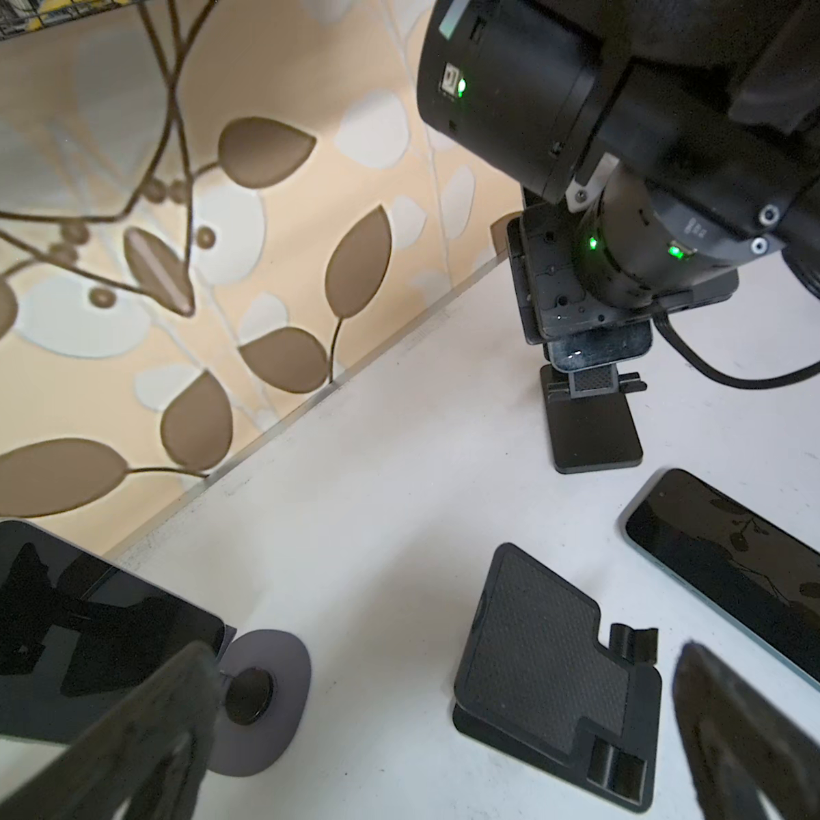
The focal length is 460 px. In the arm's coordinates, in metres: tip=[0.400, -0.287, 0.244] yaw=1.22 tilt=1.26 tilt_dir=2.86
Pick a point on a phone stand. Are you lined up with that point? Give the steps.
Phone stand: pixel (555, 698)
Going straight down, the gripper lands at: (526, 814)
Offset right in the picture ≈ 0.024 m
Offset up in the picture ≈ 0.029 m
Picture right, in the arm's axes = (cos(yaw), sin(yaw)) = (cos(1.22), sin(1.22)) = (0.344, 0.939)
Picture up, in the arm's axes = (-sin(yaw), cos(yaw)) = (-0.939, 0.344)
Move = offset right × picture right + offset up × picture up = 0.024 × (0.344, 0.939) + 0.029 × (-0.939, 0.344) = (-0.019, 0.033) m
New position = tip + move = (0.400, -0.287) + (-0.019, 0.033) = (0.381, -0.254) m
Distance to move = √((-0.019)² + 0.033²) = 0.038 m
Lined up (within 0.02 m)? 0.038 ≥ 0.02, so no
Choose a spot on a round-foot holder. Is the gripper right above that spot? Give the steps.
Round-foot holder: pixel (264, 664)
Going straight down, the gripper lands at: (526, 814)
Offset right in the picture ≈ -0.177 m
Offset up in the picture ≈ 0.083 m
Picture right, in the arm's axes = (cos(yaw), sin(yaw)) = (cos(1.22), sin(1.22)) = (0.344, 0.939)
Picture up, in the arm's axes = (-sin(yaw), cos(yaw)) = (-0.939, 0.344)
Move = offset right × picture right + offset up × picture up = -0.177 × (0.344, 0.939) + 0.083 × (-0.939, 0.344) = (-0.139, -0.138) m
New position = tip + move = (0.400, -0.287) + (-0.139, -0.138) = (0.261, -0.425) m
Distance to move = √((-0.139)² + (-0.138)²) = 0.196 m
Lined up (within 0.02 m)? 0.196 ≥ 0.02, so no
